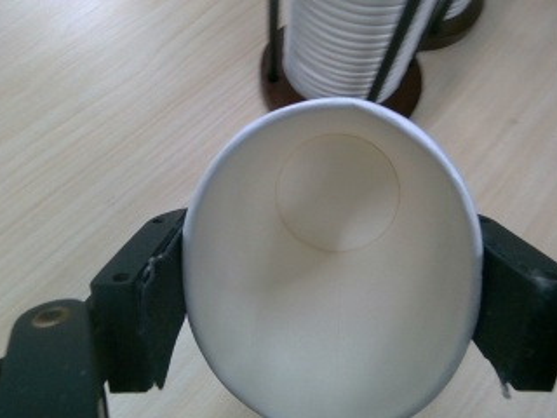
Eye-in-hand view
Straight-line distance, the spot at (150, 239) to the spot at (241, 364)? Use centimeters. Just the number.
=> 3.5
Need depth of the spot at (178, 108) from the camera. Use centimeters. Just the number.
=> 24.5
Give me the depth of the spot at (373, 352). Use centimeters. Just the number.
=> 8.9
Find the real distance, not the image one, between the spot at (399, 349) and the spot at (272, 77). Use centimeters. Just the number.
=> 19.2
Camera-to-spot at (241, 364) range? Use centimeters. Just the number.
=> 8.7
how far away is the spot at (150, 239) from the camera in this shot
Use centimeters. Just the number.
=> 8.0
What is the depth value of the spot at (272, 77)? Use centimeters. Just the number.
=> 23.7
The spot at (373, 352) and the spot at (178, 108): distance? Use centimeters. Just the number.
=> 20.4
